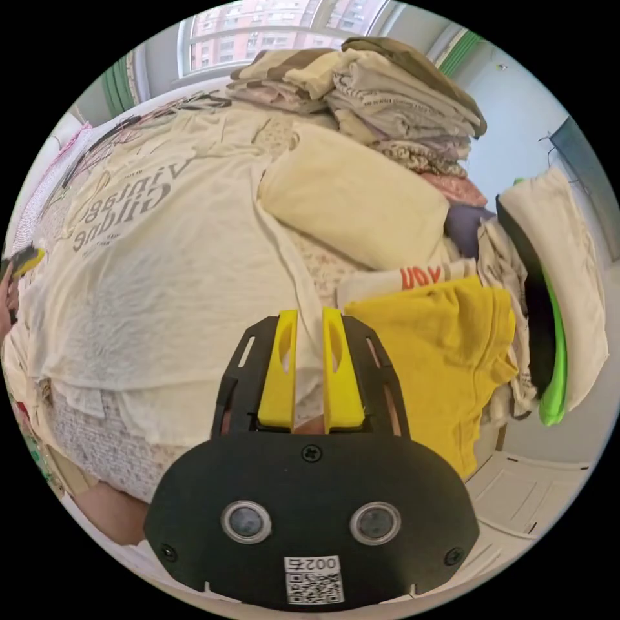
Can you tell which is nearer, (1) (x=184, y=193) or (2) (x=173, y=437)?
(2) (x=173, y=437)

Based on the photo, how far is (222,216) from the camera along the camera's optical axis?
22.7 cm

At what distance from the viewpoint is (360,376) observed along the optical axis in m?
0.074

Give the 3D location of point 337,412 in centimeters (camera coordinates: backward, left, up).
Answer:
(-6.1, -0.9, -3.7)

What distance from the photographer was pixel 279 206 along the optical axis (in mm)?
218

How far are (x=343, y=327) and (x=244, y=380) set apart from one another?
0.058m

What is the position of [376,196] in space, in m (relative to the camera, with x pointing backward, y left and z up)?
(-0.201, -0.085, 0.156)

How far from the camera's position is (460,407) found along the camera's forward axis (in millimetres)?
153

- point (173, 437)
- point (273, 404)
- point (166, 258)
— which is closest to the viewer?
point (273, 404)

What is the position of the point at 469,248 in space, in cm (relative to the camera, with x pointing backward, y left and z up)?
(-21.1, -25.0, 10.4)

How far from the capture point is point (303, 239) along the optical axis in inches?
9.62

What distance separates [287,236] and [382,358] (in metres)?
0.217

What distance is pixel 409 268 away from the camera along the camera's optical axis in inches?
6.82

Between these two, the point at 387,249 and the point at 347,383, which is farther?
the point at 387,249

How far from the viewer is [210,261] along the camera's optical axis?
8.33 inches

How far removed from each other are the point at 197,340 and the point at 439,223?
37.8 cm

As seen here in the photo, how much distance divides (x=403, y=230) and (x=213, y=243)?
0.850ft

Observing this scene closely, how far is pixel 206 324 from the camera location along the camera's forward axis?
19.6 centimetres

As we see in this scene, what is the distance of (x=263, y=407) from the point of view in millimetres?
62

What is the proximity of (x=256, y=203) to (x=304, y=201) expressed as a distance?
78mm

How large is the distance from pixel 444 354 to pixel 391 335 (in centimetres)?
7.9

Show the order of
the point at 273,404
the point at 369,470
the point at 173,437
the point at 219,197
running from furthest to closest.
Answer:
1. the point at 219,197
2. the point at 173,437
3. the point at 273,404
4. the point at 369,470
